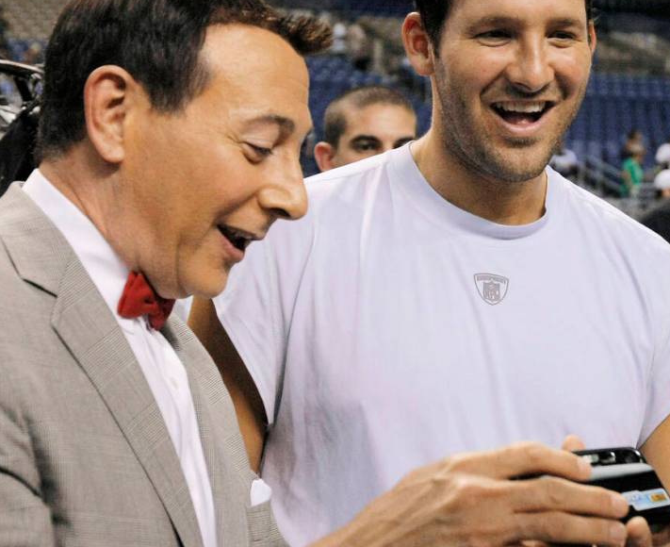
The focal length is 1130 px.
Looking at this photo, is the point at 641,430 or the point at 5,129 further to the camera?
the point at 5,129

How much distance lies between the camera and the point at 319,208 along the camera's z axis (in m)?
1.59

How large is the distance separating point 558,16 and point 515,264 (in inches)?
13.3

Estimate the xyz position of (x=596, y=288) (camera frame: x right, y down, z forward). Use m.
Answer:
(0.37, 0.02, 1.57)

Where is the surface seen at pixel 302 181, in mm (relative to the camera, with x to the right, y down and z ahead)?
(-35, -98, 1204)

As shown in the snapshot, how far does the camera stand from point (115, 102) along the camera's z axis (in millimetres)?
1134

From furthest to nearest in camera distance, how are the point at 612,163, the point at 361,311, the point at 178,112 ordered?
the point at 612,163, the point at 361,311, the point at 178,112

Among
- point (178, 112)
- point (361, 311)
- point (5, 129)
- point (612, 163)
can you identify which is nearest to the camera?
point (178, 112)

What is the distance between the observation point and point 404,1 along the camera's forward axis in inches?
840

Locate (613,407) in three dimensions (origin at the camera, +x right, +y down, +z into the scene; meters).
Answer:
(0.37, 0.18, 1.50)

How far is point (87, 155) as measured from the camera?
1.16 meters

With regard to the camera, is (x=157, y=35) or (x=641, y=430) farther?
(x=641, y=430)

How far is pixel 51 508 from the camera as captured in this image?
1033 mm

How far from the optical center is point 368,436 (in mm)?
1462

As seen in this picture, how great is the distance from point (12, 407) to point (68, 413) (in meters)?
0.06

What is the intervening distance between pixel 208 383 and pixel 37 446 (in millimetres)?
337

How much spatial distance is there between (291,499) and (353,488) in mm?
108

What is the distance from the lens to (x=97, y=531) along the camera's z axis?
104 centimetres

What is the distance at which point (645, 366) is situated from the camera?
61.4 inches

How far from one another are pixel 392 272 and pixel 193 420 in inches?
15.6

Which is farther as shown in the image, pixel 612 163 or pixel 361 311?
pixel 612 163

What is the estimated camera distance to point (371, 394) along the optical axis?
4.82 feet

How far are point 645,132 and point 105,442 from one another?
1452cm
